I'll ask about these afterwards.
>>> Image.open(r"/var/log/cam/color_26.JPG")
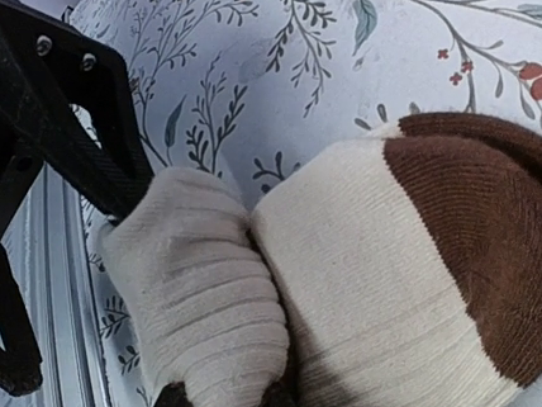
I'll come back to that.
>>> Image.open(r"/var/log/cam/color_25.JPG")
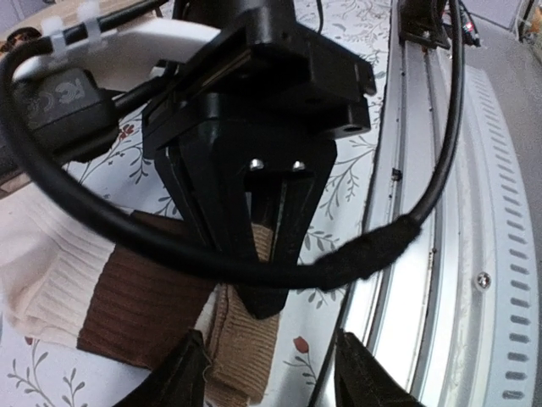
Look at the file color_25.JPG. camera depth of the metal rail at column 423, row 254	14 centimeters
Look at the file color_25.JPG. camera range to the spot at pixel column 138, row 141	20 centimeters
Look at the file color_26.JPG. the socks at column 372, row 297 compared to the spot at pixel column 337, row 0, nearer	the socks at column 372, row 297
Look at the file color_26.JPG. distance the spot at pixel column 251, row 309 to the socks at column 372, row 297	3 centimeters
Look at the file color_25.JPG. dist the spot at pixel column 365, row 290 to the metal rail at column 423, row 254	4 centimeters
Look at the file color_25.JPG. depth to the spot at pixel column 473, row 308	12 centimeters
